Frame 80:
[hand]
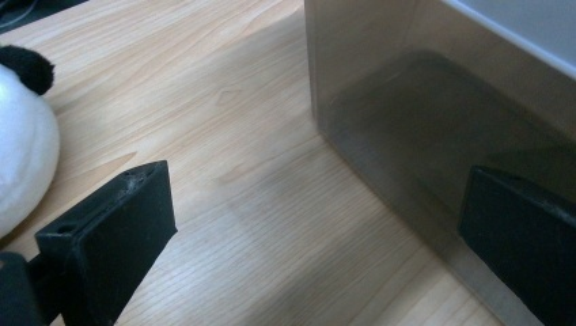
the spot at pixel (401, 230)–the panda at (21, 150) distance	19.8cm.
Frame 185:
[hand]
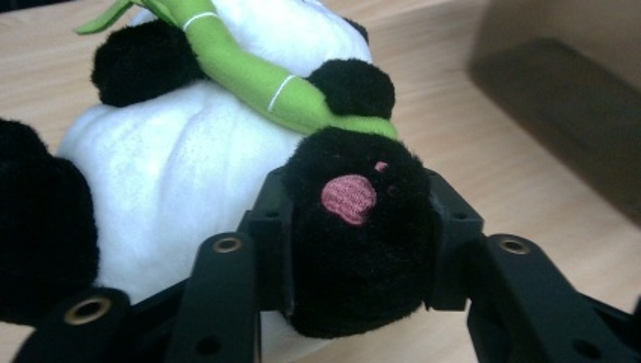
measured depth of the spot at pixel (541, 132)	24.9cm.
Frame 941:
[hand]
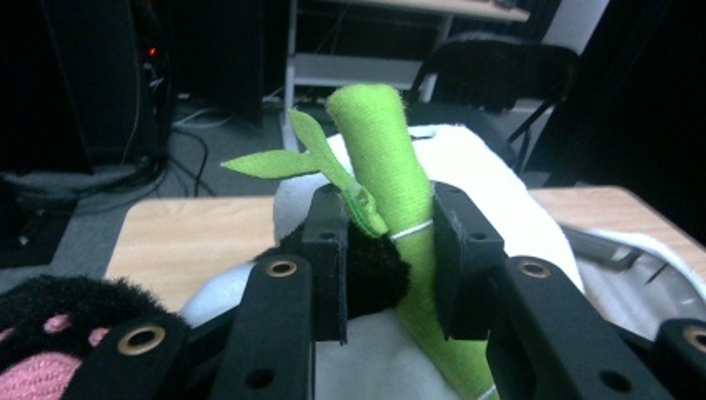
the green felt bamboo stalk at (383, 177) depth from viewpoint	9.7cm.
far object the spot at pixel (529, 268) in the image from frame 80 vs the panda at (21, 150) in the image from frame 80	The panda at (21, 150) in the image from frame 80.
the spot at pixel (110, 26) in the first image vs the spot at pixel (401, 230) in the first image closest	The spot at pixel (401, 230) in the first image.
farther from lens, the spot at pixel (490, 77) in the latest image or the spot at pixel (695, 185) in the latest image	The spot at pixel (695, 185) in the latest image.
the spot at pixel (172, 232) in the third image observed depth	41.1cm.
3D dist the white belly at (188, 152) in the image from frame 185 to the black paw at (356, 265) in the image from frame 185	6.7cm.
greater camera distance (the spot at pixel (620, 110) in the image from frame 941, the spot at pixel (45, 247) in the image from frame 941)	The spot at pixel (620, 110) in the image from frame 941.
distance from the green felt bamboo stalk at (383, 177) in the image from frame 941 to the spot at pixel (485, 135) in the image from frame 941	120.5cm.
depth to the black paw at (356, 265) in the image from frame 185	7.5cm.
